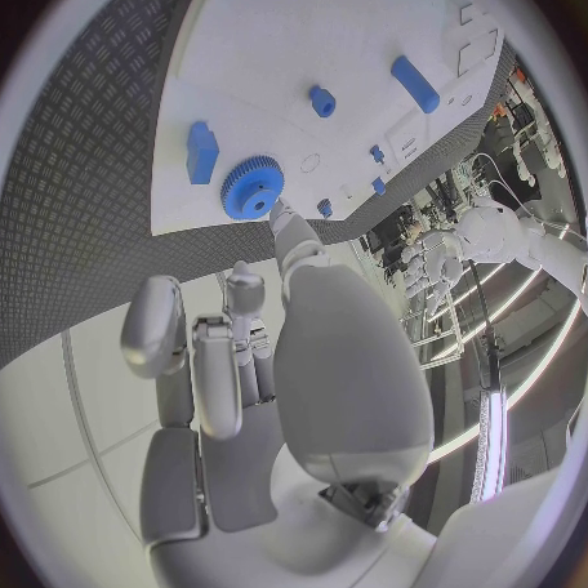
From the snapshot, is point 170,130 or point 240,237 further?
point 240,237

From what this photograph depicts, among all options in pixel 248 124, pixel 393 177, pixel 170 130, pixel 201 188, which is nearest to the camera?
pixel 170 130

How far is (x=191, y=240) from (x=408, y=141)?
1.024ft

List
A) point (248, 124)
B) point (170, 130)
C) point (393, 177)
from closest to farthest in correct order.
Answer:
point (170, 130)
point (248, 124)
point (393, 177)

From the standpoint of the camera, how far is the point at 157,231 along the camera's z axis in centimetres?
12.9

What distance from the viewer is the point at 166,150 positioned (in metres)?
0.08

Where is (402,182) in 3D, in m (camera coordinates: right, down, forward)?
(0.289, -0.237, 0.377)

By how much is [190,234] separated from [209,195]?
0.05 meters

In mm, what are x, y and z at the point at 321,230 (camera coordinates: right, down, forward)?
(70, -129, 428)

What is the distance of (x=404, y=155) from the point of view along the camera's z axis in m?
0.22

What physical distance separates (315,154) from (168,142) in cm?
13.5

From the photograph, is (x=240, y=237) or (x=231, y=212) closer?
(x=231, y=212)

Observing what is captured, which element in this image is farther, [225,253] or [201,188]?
[225,253]

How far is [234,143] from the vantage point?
0.10 metres

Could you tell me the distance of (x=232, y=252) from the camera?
26.9 centimetres

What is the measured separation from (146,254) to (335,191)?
0.27 meters

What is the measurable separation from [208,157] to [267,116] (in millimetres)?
52

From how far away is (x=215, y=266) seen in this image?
0.27 metres

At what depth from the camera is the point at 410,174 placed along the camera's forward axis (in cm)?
34.9

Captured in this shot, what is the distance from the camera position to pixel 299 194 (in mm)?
216

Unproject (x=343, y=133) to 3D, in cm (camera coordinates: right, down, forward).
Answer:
(5.1, -13.0, 14.5)

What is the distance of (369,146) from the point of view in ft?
0.60

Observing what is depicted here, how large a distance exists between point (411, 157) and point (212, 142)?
35.0 centimetres
